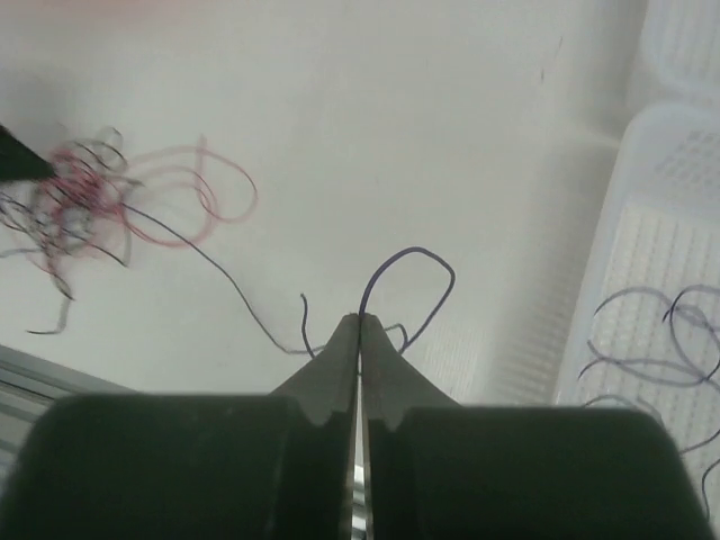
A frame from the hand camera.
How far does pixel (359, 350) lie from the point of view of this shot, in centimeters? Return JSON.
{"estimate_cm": 10.9}

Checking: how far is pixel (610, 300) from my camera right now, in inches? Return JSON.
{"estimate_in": 15.9}

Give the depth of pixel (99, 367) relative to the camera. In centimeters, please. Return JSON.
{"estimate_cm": 42.0}

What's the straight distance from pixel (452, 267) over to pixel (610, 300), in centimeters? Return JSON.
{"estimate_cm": 14.6}

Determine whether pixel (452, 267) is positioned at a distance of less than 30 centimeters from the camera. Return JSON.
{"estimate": false}

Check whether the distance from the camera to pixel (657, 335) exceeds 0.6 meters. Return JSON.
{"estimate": false}

